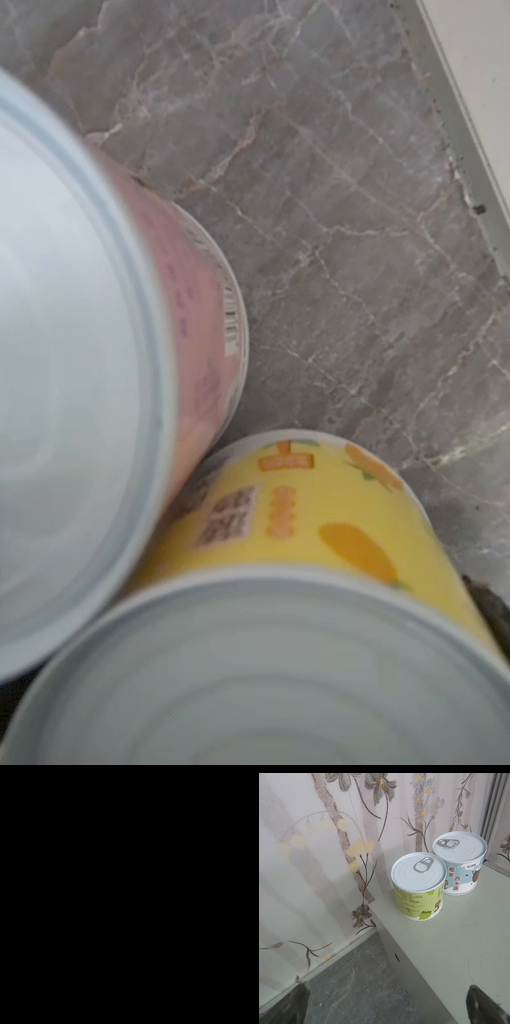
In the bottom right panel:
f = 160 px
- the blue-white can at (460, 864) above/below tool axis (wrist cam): 2.5 centimetres up
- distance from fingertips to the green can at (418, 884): 14.0 centimetres
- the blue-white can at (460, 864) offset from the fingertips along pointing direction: 15.5 centimetres
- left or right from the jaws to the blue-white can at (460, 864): right
